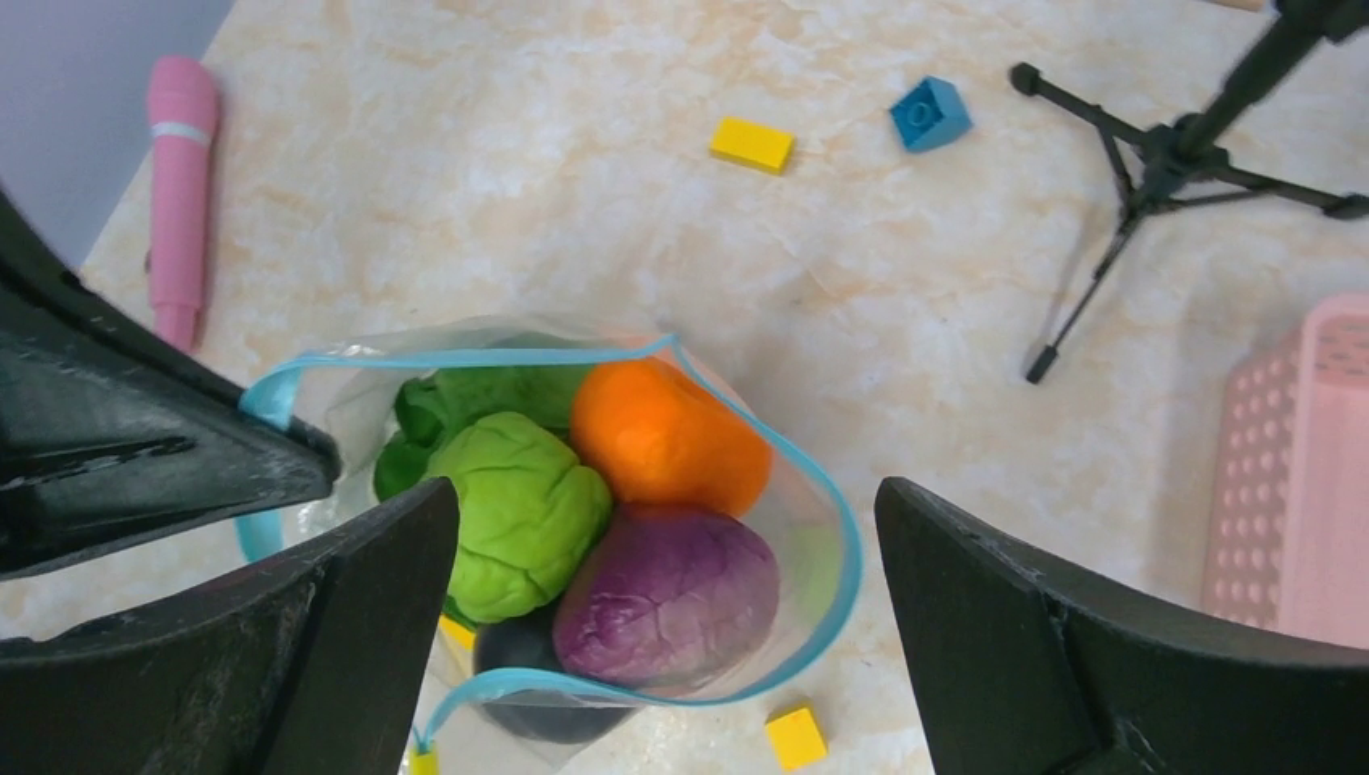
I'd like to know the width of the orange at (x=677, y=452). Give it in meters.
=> About 0.051 meters across.
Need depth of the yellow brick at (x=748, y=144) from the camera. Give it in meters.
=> Roughly 0.448 meters.
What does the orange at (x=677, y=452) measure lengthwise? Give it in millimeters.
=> Estimated 79 millimeters.
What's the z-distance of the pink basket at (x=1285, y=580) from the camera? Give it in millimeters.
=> Around 285 millimeters.
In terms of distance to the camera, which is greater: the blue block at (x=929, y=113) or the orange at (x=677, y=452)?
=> The blue block is the farther one.
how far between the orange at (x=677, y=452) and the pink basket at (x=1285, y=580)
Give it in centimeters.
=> Straight line: 25.9 centimeters.
